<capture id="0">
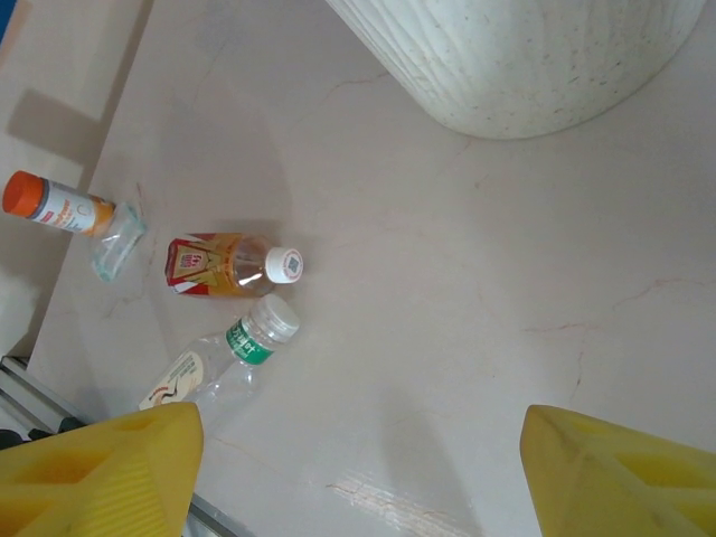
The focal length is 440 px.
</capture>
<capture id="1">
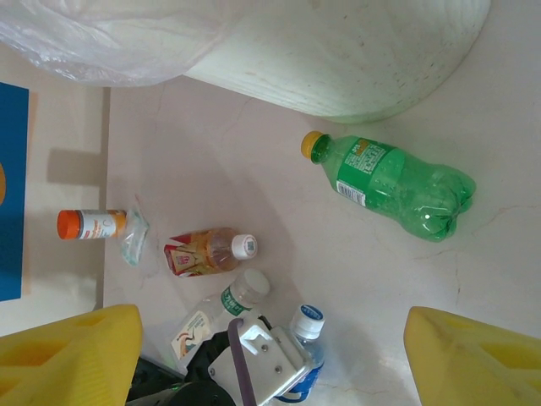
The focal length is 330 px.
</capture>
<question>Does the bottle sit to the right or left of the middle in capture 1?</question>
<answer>right</answer>
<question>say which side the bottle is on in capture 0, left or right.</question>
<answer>left</answer>
